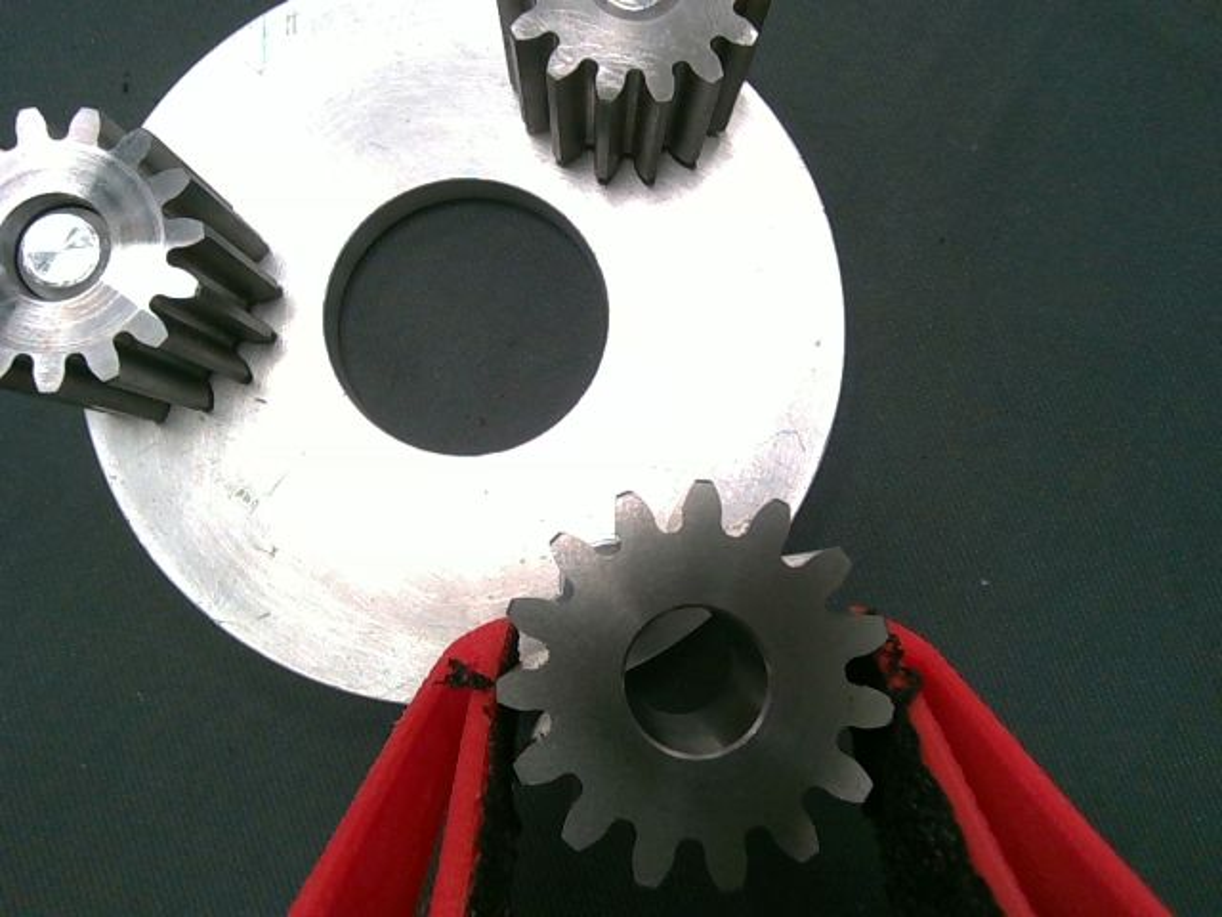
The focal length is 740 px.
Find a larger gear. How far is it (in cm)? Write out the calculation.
Location: (718, 765)
Edges: (680, 528), (711, 876)
Span in the image = sqrt((711 - 680)**2 + (876 - 528)**2) = 349 px
Real span ~ 3.5 cm
Distance from the camera = focal length * real span / span in the image = 740 * 3.5 / 349 = 7.4 cm
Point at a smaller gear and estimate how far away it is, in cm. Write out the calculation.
Location: (134, 277)
Edges: (140, 130), (140, 415)
Span in the image = 415 - 130 = 285 px
Real span ~ 4.4 cm
Distance from the camera = focal length * real span / span in the image = 740 * 4.4 / 285 = 11.4 cm
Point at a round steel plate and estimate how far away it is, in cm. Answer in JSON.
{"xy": [346, 549], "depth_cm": 13.0}
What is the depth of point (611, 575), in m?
0.08
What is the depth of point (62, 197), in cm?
10.7
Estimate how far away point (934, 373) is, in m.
0.14
